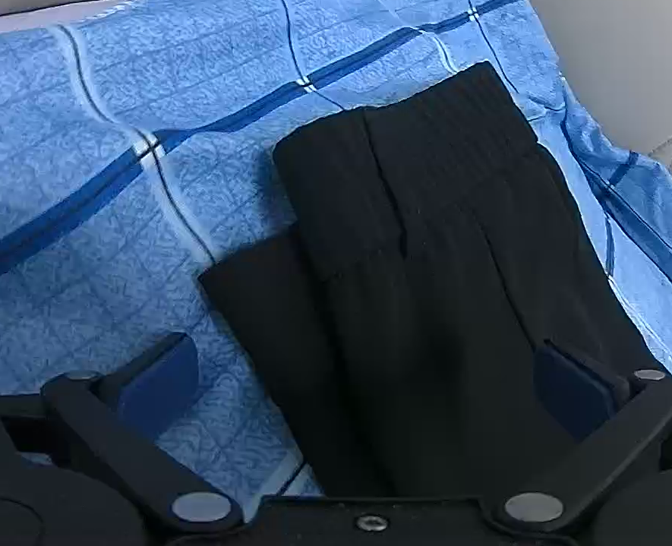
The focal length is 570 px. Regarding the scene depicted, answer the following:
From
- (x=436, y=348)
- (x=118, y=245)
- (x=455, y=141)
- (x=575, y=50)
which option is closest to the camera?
(x=118, y=245)

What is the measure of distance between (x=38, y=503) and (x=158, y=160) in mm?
129

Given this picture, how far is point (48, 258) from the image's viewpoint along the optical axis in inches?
5.72

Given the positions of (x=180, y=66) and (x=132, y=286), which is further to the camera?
(x=180, y=66)

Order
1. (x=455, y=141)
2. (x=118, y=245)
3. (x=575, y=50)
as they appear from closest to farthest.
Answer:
1. (x=118, y=245)
2. (x=455, y=141)
3. (x=575, y=50)

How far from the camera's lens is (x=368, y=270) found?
18.3 centimetres

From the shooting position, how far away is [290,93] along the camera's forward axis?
0.778ft

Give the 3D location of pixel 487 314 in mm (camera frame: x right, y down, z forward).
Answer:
(56, 16, 208)

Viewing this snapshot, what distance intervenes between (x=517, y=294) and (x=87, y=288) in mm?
159

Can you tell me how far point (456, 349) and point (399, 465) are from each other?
0.150ft

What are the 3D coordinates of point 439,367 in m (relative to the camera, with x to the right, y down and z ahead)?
(0.034, 0.032, 0.189)

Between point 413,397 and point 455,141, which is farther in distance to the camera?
point 455,141

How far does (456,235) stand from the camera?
0.21m

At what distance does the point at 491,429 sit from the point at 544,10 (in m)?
0.41

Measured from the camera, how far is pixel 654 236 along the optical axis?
18.01 inches

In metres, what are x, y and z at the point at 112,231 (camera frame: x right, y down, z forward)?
(-0.066, -0.011, 0.158)

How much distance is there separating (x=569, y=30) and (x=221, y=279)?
1.419ft

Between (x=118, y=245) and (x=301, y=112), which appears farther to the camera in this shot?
(x=301, y=112)

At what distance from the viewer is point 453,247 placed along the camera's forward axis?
20.8 cm

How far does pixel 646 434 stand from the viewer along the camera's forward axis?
0.07 m

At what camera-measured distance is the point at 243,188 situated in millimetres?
189

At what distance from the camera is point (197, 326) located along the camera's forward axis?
0.17m

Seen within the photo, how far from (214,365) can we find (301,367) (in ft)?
0.09
